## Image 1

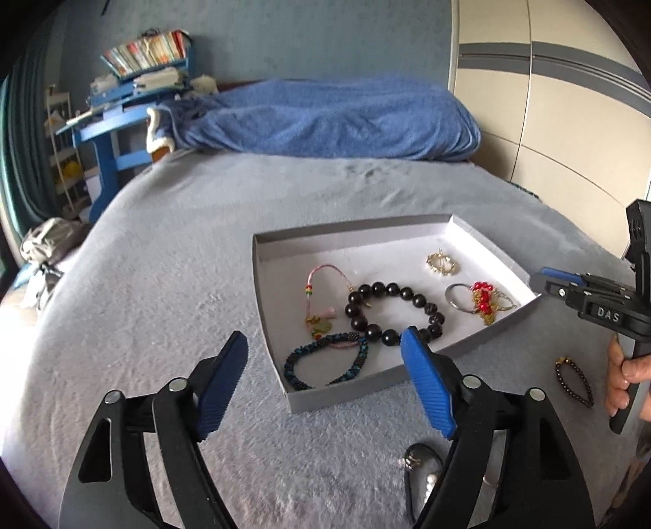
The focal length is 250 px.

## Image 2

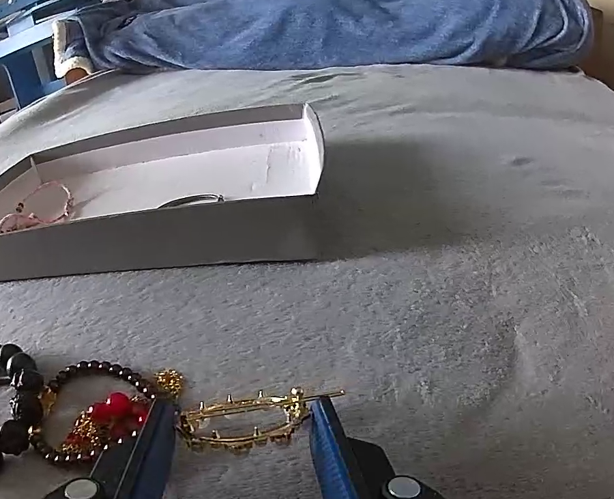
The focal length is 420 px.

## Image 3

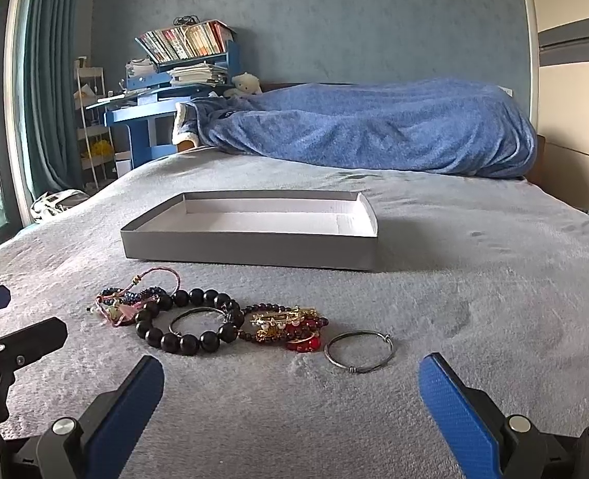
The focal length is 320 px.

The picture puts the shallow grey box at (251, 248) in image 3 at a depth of thirty-three centimetres.
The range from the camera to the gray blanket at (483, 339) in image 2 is seventeen centimetres.
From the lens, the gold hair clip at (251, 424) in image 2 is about fourteen centimetres away.
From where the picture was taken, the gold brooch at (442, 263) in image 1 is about twenty-nine centimetres away.
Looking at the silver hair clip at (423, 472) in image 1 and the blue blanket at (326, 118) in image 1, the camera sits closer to the silver hair clip.
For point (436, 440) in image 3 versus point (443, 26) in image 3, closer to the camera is point (436, 440) in image 3.
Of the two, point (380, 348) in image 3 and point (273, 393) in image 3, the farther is point (380, 348) in image 3.
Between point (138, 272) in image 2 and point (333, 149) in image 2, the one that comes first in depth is point (138, 272) in image 2.
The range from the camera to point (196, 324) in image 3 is twenty-four centimetres.
